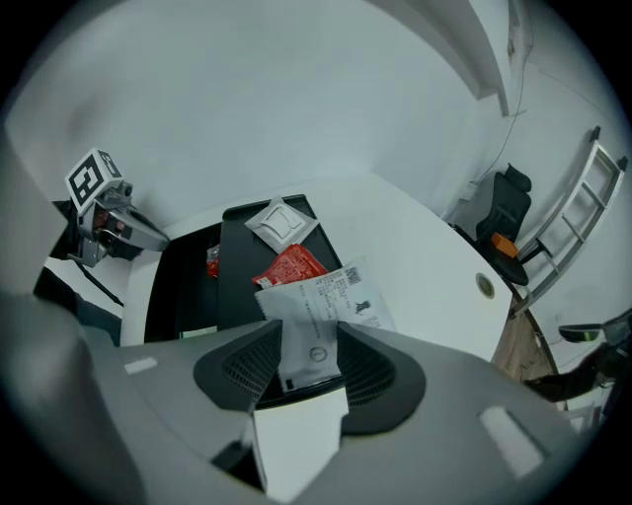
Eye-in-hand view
**Question:** does the camera sit more than 100 millimeters from point (427,296)
Write 1 for yes and 0 for no.
**Answer:** 1

**Question:** Depth comparison between point (265,176) and point (324,264): which is farther?
**Answer:** point (265,176)

**Question:** What's the length of the vector from point (427,296) to point (238,186) (mm)? Digits only.
**Answer:** 486

**Question:** Can you estimate how far point (255,129) is from point (324,264) (mm)? Digits only.
**Answer:** 344

